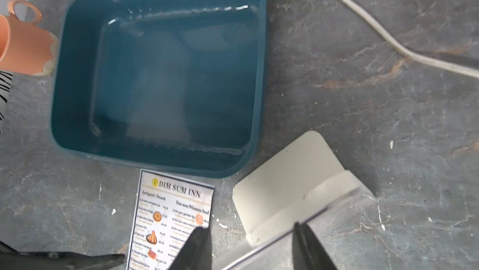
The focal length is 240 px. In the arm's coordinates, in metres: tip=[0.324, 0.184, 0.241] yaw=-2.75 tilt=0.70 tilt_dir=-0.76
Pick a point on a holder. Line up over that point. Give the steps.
Holder: pixel (290, 187)
Going straight down, the gripper lands at: (266, 221)
Offset right in the image ≈ -0.023 m (measured in the arm's xy plane; from this camera angle, the point appears right of the landing spot)
Offset up in the image ≈ -0.017 m (measured in the arm's xy plane; from this camera angle, the point appears above the landing spot)
Image right, in the arm's axes = (cos(yaw), sin(yaw)) = (cos(-2.75), sin(-2.75)) = (-0.924, -0.382)
Image up, in the arm's axes = (-sin(yaw), cos(yaw)) = (0.382, -0.924)
Move = offset right × image right + offset up × image up = -0.023 × (-0.924, -0.382) + (-0.017) × (0.382, -0.924) = (0.015, 0.024) m
New position = tip + move = (0.324, 0.184) + (0.015, 0.024) = (0.339, 0.208) m
Distance to move = √(0.015² + 0.024²) = 0.028 m
Already lined up (within 0.02 m)? 0.028 ≥ 0.02, so no
